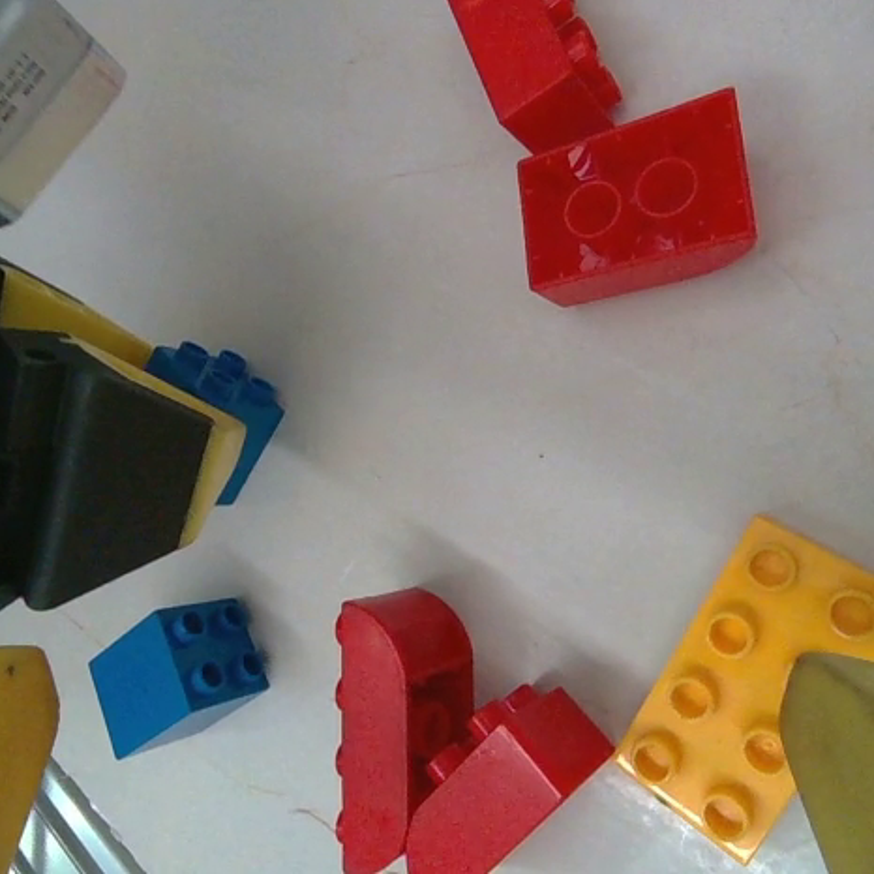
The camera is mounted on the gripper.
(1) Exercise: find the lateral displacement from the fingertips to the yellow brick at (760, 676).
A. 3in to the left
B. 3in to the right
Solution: B
